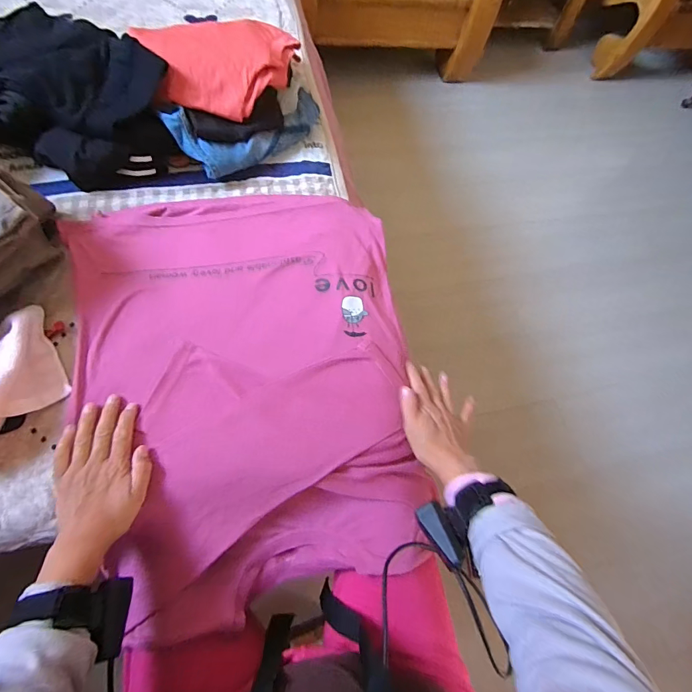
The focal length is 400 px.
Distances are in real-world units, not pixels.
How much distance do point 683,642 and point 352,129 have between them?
226.4 cm

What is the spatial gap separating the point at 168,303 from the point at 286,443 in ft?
0.819

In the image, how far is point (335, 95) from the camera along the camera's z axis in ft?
6.289

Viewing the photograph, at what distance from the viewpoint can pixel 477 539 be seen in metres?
0.418

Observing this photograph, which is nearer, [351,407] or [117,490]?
[117,490]

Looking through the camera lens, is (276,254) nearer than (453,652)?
No

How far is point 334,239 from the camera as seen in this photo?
63.5 centimetres

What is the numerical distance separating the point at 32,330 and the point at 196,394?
0.677 feet

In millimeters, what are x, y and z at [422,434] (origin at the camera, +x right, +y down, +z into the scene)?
(100, 117, 530)

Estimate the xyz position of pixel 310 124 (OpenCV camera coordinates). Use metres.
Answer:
(-0.063, -0.400, 0.727)

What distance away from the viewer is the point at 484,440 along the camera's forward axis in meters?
1.516

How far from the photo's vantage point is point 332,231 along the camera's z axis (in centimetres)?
64.1

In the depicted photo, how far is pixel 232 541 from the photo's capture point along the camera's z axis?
1.642ft

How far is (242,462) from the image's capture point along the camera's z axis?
1.651 ft

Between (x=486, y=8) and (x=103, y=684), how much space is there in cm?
193.8

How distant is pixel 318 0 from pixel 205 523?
153.4 centimetres

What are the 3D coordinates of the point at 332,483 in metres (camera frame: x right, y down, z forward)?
(-0.018, 0.177, 0.520)

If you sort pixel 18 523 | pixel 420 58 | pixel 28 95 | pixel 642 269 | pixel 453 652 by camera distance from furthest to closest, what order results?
pixel 420 58 → pixel 642 269 → pixel 28 95 → pixel 453 652 → pixel 18 523

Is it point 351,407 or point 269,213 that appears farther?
point 269,213

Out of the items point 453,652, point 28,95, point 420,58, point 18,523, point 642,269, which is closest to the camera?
point 18,523

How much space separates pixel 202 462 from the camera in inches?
19.42

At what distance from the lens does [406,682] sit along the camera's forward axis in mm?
406

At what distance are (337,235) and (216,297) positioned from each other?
0.213 m
